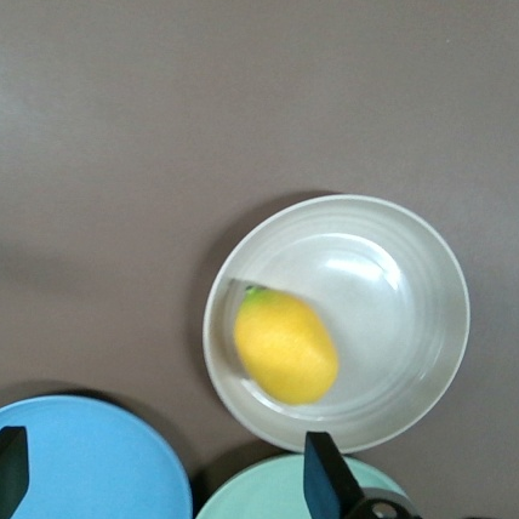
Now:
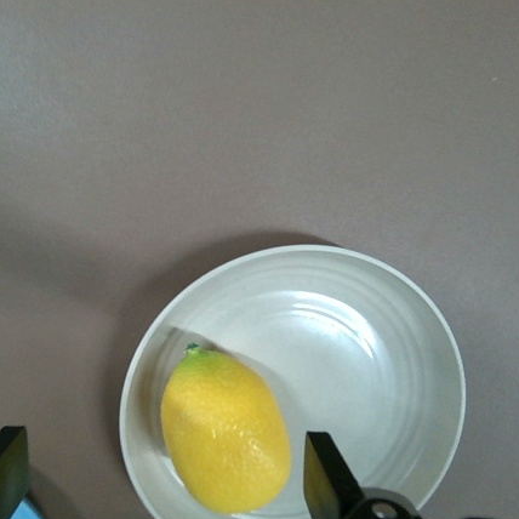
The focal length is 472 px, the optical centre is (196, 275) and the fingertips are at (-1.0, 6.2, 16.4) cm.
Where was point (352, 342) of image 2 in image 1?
[372, 268]
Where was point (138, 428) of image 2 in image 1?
[220, 359]
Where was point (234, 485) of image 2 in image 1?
[298, 379]
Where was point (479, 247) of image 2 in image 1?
[461, 175]
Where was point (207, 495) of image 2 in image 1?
[281, 391]
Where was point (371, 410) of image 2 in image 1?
[396, 320]
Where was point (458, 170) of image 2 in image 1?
[432, 117]
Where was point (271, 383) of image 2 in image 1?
[314, 309]
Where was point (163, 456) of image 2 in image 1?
[243, 378]
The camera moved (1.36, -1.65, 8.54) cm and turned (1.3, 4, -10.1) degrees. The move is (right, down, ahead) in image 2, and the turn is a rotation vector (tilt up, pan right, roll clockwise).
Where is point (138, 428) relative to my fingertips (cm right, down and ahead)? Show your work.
Same point in image 1: (220, 359)
Lens distortion: small
With the camera's turn undone = (220, 359) rotated by (-1.3, -4, 10.1) degrees = (171, 370)
Disparity in y = 370 - 428 = -58 px
Pixels from centre = 370 - 275 = 95 px
Depth = (focal length · move down - pixels from centre · move ahead) / disparity = (472 · (-1.65) - 95 · 8.54) / (-58) = (-778.8 - 811.3) / (-58) = -1590.1 / (-58) = 27.4 cm
Right of the camera = (x - centre x) · depth / focal length = (138 - 196) · 27.4 / 472 = -3.4 cm
Down from the camera = (y - centre y) · depth / focal length = (428 - 275) · 27.4 / 472 = 8.9 cm
Offset = (right, down, depth) - fingertips = (-3.4, 8.9, 27.4) - (-1.0, 6.2, 16.4) = (-2.4, 2.7, 11.0) cm
Would closing now pinch that exact spot? no
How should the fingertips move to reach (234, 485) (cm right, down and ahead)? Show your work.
Same point in image 1: (298, 379)
Lens distortion: small
With the camera's turn undone = (298, 379) rotated by (-1.3, -4, 10.1) degrees = (244, 402)
Disparity in y = 402 - 485 = -83 px
Pixels from centre = 402 - 275 = 127 px
Depth = (focal length · move down - pixels from centre · move ahead) / disparity = (472 · (-1.65) - 127 · 8.54) / (-83) = (-778.8 - 1084.58) / (-83) = -1863.38 / (-83) = 22.5 cm
Right of the camera = (x - centre x) · depth / focal length = (234 - 196) · 22.5 / 472 = 1.8 cm
Down from the camera = (y - centre y) · depth / focal length = (485 - 275) · 22.5 / 472 = 10.0 cm
Offset = (right, down, depth) - fingertips = (1.8, 10.0, 22.5) - (-1.0, 6.2, 16.4) = (2.8, 3.8, 6.1) cm
Would closing now pinch that exact spot? no
